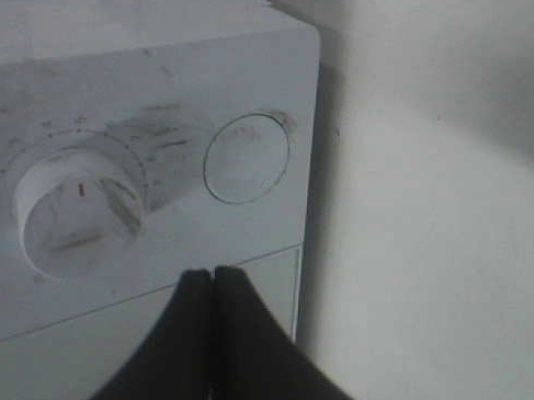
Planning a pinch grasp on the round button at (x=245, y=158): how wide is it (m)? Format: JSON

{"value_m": 0.04}

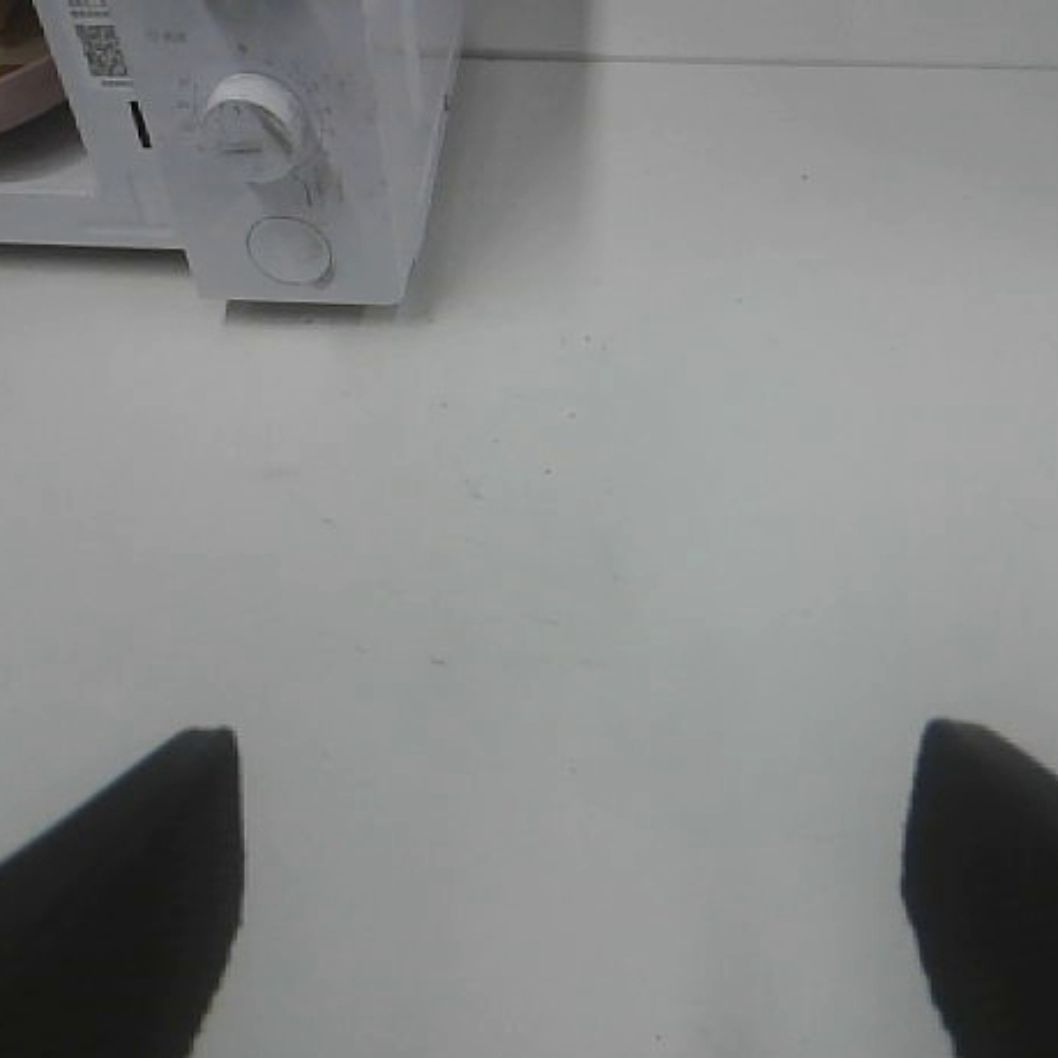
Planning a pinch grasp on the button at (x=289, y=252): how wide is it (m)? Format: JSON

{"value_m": 0.04}

